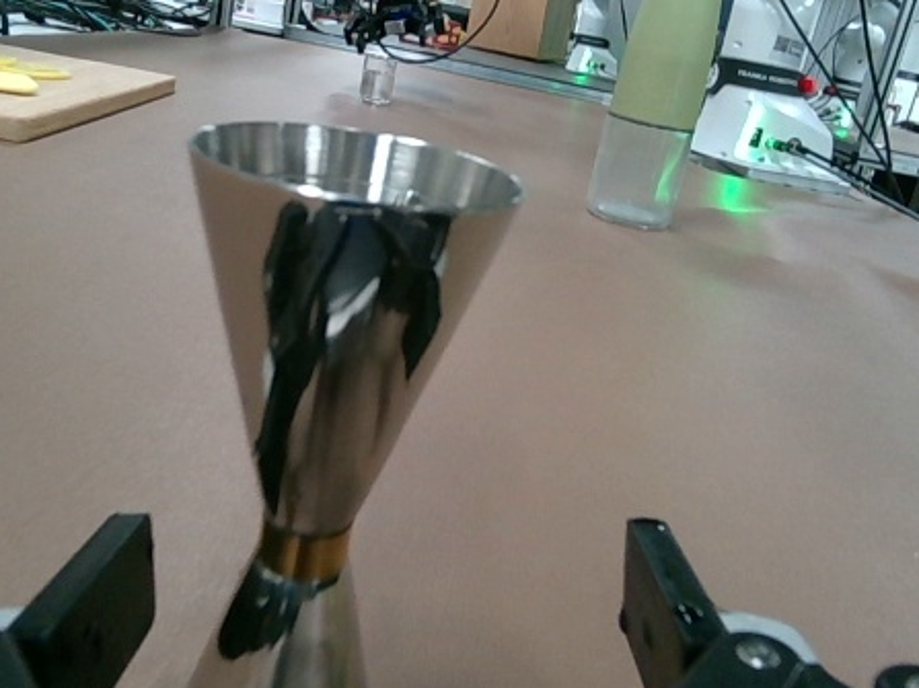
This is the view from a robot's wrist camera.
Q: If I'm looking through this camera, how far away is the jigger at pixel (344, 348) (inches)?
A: 4.0 inches.
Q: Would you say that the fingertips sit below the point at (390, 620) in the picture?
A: No.
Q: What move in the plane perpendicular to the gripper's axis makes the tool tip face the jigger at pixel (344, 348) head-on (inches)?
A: 0.1 inches left / 2.1 inches up.
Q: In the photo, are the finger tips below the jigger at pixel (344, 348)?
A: Yes.
